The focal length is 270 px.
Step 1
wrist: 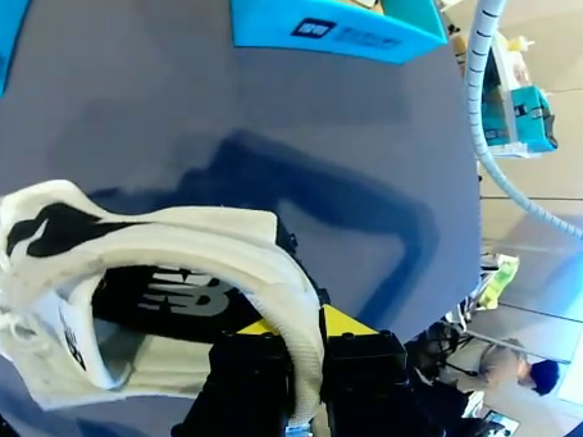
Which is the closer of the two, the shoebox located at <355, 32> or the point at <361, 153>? It's the shoebox located at <355, 32>.
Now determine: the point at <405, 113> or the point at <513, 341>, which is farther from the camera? The point at <513, 341> sits farther back.
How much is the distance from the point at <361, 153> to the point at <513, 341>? The distance is about 176.1 centimetres.
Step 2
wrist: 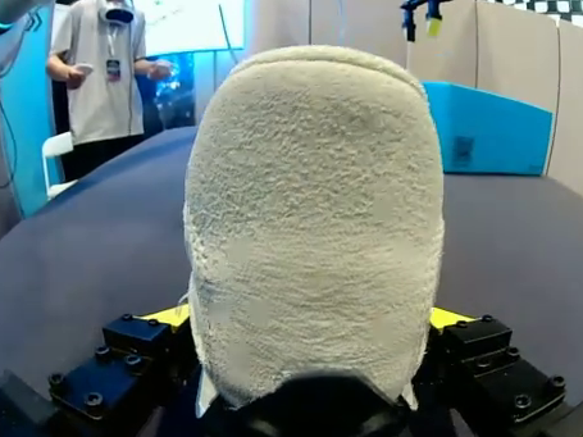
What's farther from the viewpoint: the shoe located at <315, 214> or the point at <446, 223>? The point at <446, 223> lies farther out.
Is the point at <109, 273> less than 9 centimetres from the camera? no
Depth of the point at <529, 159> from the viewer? It's about 36.2 centimetres away.
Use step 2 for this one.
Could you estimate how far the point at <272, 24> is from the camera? It's roughly 157.3 centimetres from the lens.
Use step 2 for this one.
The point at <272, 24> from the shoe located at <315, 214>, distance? That's roughly 205.6 centimetres.
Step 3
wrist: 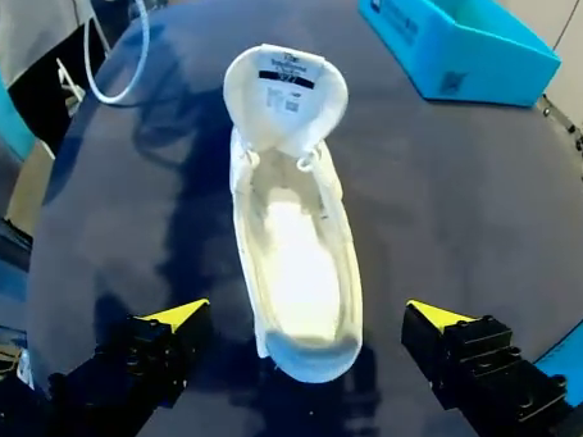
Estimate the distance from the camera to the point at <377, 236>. 26.8 centimetres.
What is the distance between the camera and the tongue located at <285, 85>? Approximately 15.7 centimetres.
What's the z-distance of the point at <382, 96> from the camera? 35.6 centimetres.
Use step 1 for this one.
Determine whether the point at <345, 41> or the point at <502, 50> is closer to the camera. It looks like the point at <345, 41> is nearer.
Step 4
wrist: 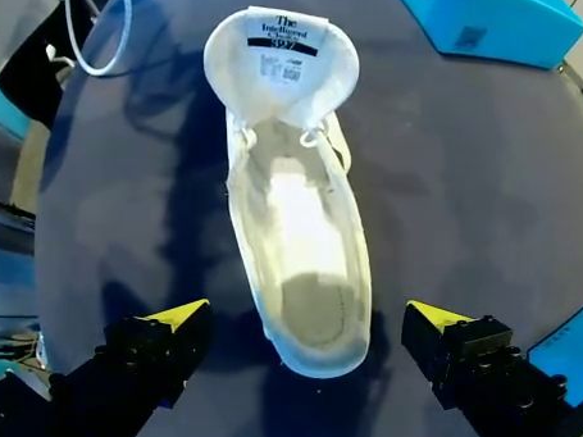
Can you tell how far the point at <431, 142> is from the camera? It's about 25.8 centimetres away.
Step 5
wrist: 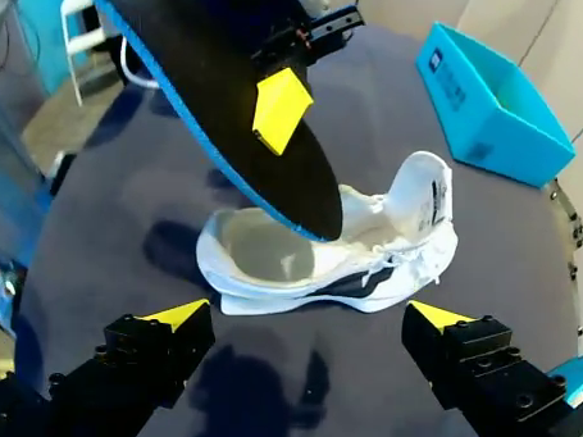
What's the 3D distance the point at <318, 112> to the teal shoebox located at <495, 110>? About 29.5 centimetres.
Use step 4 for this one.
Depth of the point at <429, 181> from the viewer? I'd estimate 24.9 centimetres.
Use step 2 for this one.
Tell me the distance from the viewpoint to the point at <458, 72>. 158.6 centimetres from the camera.
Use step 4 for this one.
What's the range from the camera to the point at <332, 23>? Close to 30.6 centimetres.
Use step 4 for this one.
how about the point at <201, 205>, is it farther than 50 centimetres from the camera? no
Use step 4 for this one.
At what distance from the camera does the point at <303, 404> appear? About 21.4 centimetres from the camera.
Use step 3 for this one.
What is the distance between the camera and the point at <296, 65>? Looks like 14.1 centimetres.
